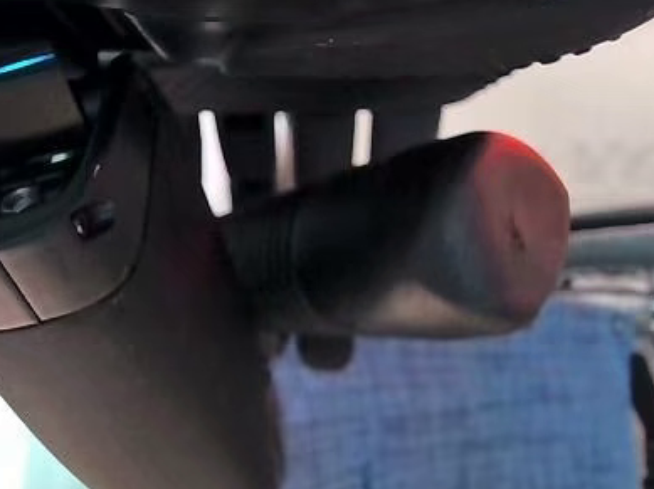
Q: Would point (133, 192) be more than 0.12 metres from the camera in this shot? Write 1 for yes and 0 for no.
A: 0
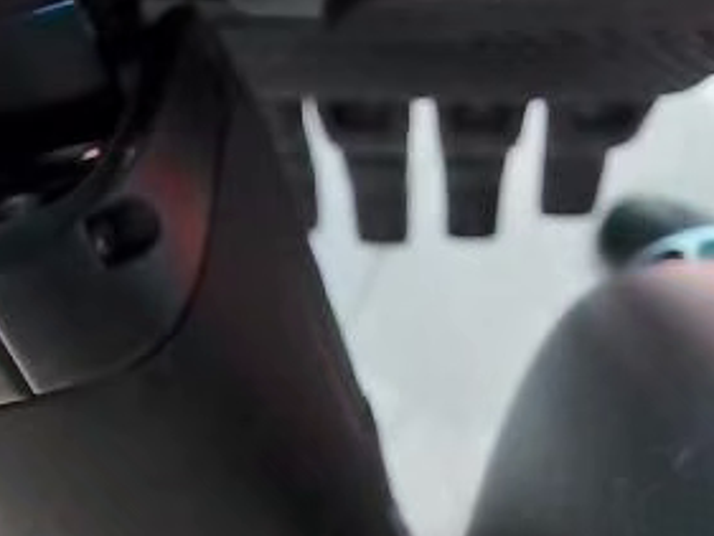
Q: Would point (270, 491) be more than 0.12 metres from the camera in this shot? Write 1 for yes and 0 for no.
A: 0
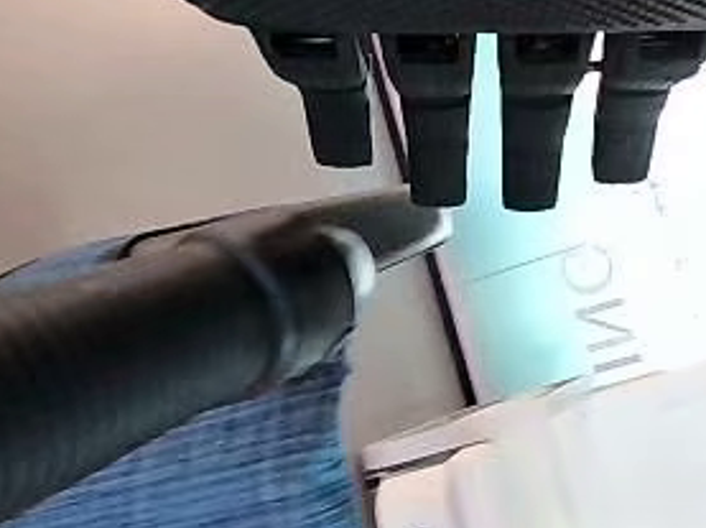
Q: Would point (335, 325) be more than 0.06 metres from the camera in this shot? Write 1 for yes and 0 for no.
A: 1
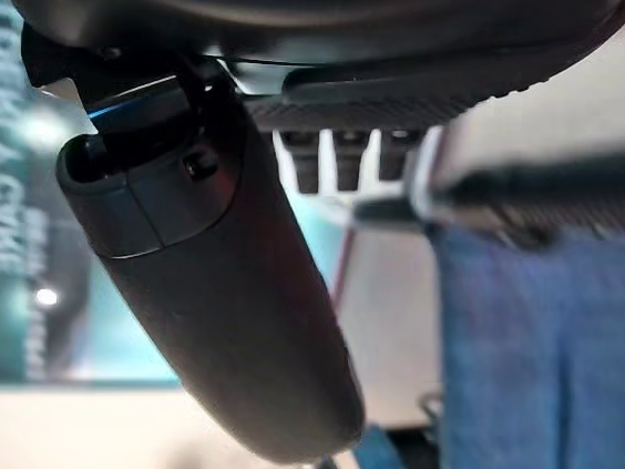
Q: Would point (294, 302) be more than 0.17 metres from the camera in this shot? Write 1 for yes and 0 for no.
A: 0
